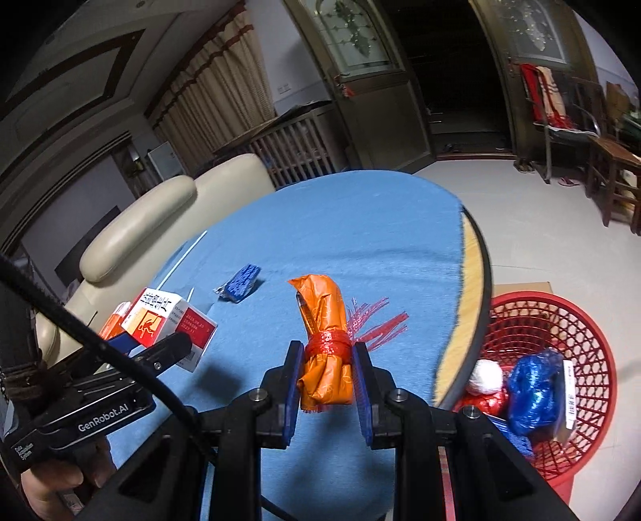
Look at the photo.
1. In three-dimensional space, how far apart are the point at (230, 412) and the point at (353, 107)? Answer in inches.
They're about 77.9 in apart.
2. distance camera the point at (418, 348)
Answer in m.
About 0.206 m from the camera.
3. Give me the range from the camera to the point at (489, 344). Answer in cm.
The point at (489, 344) sits about 28.1 cm away.
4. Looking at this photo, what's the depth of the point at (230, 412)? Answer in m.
I'd estimate 0.064 m.
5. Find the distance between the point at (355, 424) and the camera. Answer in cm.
Approximately 17.6 cm.
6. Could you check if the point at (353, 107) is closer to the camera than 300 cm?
Yes
